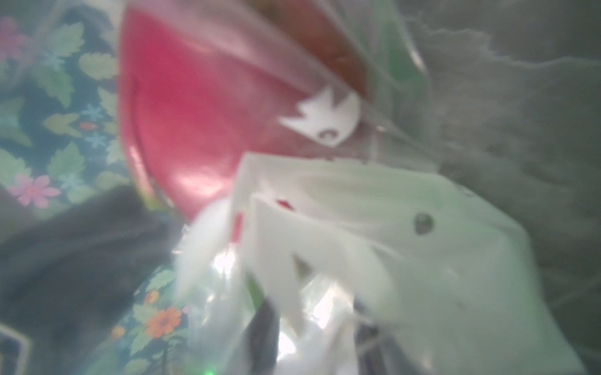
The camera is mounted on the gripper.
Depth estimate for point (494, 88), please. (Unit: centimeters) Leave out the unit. 6.8
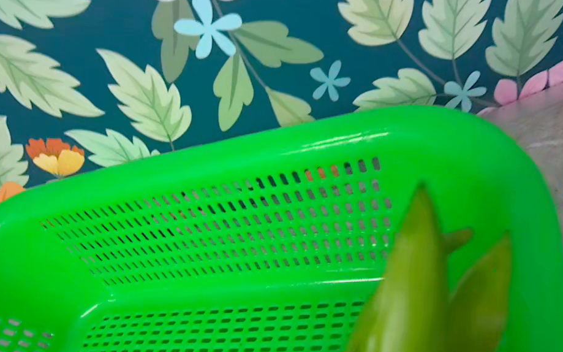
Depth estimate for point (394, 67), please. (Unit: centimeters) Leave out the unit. 28.1
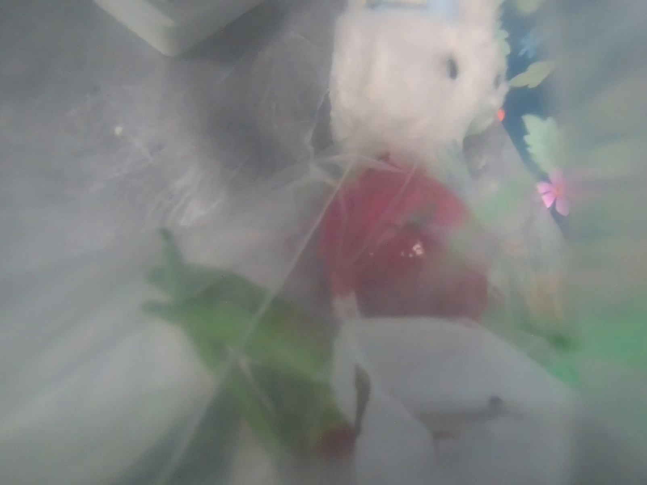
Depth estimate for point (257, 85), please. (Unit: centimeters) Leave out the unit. 22.7
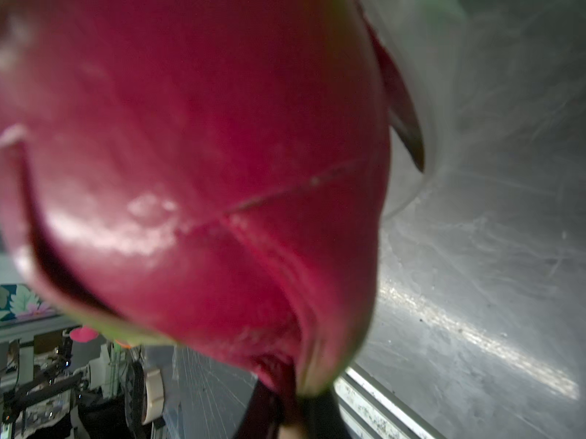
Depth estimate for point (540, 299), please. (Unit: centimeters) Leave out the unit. 17.9
